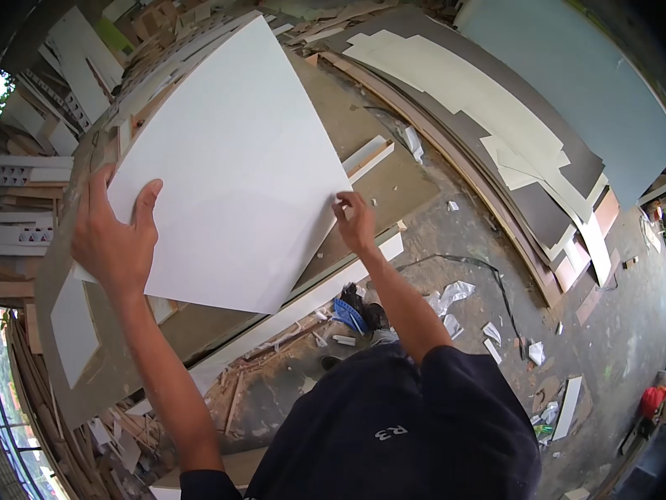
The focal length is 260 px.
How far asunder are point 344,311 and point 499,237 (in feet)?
3.352

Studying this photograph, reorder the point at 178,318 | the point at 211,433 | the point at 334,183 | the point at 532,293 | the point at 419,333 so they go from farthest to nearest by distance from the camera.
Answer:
the point at 532,293, the point at 178,318, the point at 334,183, the point at 419,333, the point at 211,433

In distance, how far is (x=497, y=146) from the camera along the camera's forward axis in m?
1.313

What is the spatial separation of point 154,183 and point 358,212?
379 millimetres

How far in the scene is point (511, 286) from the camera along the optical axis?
1219 millimetres

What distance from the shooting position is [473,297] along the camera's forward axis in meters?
1.253

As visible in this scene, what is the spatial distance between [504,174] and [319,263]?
1364 millimetres

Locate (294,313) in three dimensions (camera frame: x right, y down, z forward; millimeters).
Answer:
(-207, 339, 1336)

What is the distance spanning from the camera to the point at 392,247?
51.54 inches

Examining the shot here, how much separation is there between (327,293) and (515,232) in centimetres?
114.6

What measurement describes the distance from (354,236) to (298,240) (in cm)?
11.6

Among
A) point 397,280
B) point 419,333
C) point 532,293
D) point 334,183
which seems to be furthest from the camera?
point 532,293

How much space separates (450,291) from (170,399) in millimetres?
1335

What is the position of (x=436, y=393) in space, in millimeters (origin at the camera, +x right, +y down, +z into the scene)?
(133, 180, 272)

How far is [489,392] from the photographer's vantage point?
226mm

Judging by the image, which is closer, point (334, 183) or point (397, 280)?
point (397, 280)

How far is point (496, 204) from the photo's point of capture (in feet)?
4.173

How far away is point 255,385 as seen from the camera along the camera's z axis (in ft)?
4.362

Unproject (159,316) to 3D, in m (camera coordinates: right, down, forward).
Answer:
(-0.549, 0.204, 0.660)

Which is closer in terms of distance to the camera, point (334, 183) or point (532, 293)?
point (334, 183)

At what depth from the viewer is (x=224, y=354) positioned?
129.2 centimetres

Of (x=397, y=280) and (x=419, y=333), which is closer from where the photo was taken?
(x=419, y=333)

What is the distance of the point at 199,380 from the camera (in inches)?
50.03
